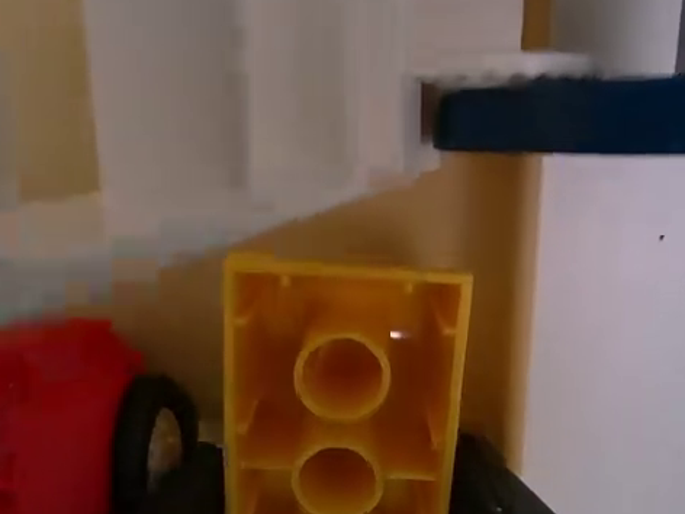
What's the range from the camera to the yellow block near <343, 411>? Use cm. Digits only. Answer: 7.7
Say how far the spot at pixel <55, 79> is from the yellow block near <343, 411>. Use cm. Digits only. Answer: 7.1
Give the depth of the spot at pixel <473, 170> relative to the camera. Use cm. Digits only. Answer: 9.3
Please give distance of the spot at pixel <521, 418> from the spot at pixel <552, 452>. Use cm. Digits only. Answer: 1.1
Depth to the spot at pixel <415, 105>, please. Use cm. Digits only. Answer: 6.4
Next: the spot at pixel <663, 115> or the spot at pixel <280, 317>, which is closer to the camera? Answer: spot at pixel <663, 115>
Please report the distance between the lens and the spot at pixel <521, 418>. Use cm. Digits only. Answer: 10.2
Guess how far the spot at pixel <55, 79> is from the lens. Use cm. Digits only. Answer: 9.2
